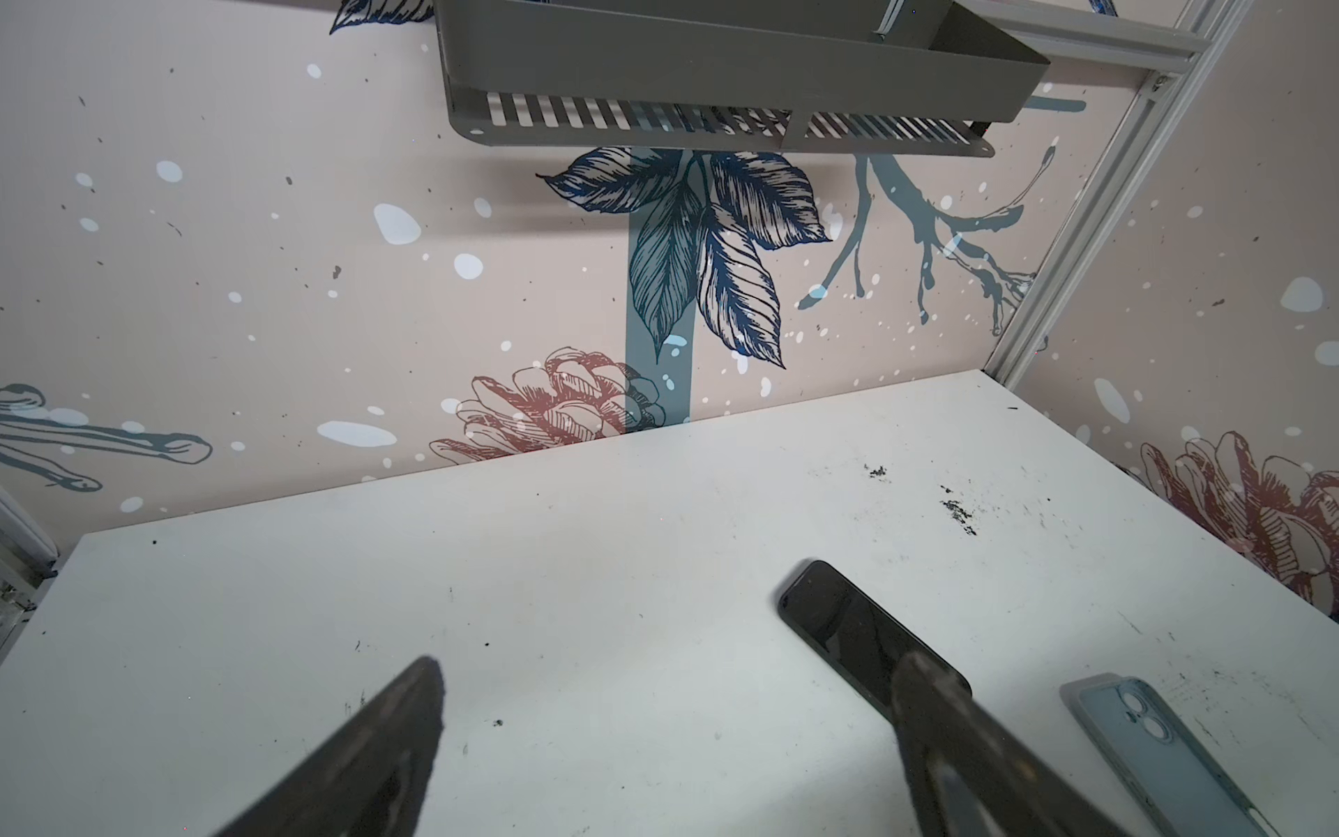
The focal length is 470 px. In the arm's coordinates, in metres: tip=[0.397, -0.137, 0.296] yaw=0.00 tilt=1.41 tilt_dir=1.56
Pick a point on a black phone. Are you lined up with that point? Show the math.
Black phone: pixel (848, 629)
Spot straight below the gripper: below the picture
Error right in the picture: about 0.183 m
Error up in the picture: about 0.175 m
Picture right, in the arm's axes = (cos(yaw), sin(yaw)) = (cos(0.00), sin(0.00)) = (1.000, 0.000)
Picture up, in the arm's axes = (-sin(yaw), cos(yaw)) = (0.000, 1.000)
Move = error right * picture right + error up * picture up = 0.183 * (1.000, 0.000) + 0.175 * (0.000, 1.000) = (0.183, 0.175) m
Goal = tip + move = (0.397, -0.137) + (0.183, 0.175) = (0.580, 0.038) m
Distance to move = sqrt(0.183^2 + 0.175^2) = 0.253 m
Lined up (within 0.02 m)? 0.253 >= 0.02, so no
